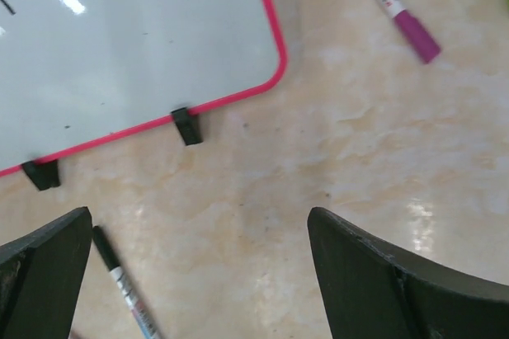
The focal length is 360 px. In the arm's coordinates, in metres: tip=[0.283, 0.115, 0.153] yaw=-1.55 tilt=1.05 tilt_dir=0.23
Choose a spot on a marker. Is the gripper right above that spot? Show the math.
Marker: at (412, 30)
Where the gripper would land: (263, 217)
Offset right in the picture ~ 0.111 m
Offset up in the picture ~ 0.129 m
Picture right, in the arm's axes = (cos(yaw), sin(yaw)) = (cos(-1.55), sin(-1.55)) = (0.021, -1.000)
Picture up, in the arm's axes = (-sin(yaw), cos(yaw)) = (1.000, 0.021)
Move = offset right * picture right + offset up * picture up = 0.111 * (0.021, -1.000) + 0.129 * (1.000, 0.021) = (0.131, -0.108) m
Goal = tip + move = (0.283, 0.115) + (0.131, -0.108) = (0.414, 0.007) m
Length of the move = sqrt(0.131**2 + (-0.108)**2) = 0.170 m
Lined up (within 0.02 m)? 0.170 >= 0.02, so no
